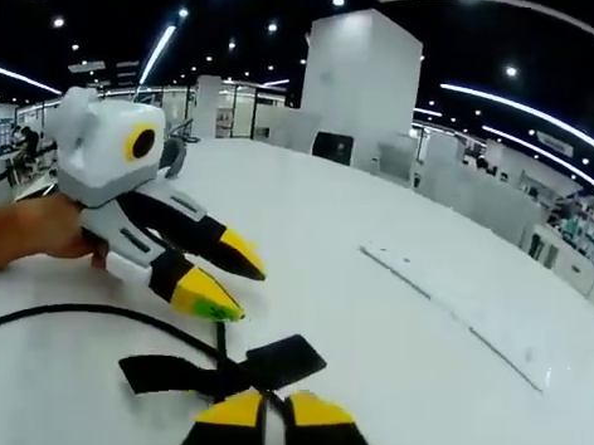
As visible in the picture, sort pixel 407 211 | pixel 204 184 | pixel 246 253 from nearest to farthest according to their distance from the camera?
pixel 246 253 < pixel 204 184 < pixel 407 211

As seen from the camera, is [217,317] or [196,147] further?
[196,147]

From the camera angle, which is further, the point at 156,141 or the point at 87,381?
the point at 156,141

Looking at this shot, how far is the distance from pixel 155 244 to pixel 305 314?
0.415 ft

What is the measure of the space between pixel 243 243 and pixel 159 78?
22.423 feet

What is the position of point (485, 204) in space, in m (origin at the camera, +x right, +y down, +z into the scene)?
(0.670, -0.095, 0.769)

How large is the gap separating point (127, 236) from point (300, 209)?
326 mm

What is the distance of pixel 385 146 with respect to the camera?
239.1cm

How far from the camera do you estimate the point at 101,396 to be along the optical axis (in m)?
0.09

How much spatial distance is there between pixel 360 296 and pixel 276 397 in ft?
0.45

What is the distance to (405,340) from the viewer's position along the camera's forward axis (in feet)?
0.62

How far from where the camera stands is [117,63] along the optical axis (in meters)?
4.04

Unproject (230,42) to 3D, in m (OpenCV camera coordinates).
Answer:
(-1.102, -3.457, 4.000)

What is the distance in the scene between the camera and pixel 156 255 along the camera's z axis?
0.490ft

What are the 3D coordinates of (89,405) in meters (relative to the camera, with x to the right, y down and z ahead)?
(-0.115, 0.097, 0.085)

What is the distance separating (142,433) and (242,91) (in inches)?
257.87

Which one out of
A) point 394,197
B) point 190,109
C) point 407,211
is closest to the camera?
point 407,211

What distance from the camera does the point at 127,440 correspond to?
0.08 m

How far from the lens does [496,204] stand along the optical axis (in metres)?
0.74

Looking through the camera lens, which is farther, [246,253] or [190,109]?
[190,109]

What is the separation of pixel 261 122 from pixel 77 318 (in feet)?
20.64

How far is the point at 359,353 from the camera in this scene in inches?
6.69

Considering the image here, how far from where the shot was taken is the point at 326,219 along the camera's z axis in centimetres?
42.4
